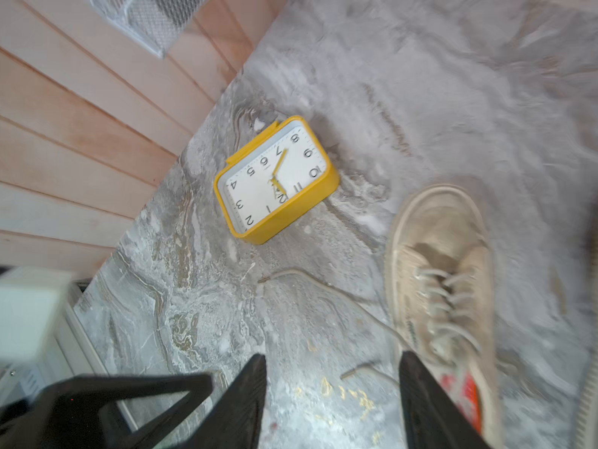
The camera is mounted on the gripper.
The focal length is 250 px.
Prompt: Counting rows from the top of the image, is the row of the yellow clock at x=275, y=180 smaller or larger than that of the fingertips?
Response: Smaller.

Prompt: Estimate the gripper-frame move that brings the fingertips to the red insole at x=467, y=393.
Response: 99 mm right, 103 mm down, 55 mm forward.

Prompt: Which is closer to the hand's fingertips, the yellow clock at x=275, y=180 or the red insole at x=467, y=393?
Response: The red insole.

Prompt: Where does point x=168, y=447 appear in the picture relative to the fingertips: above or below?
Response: Below.

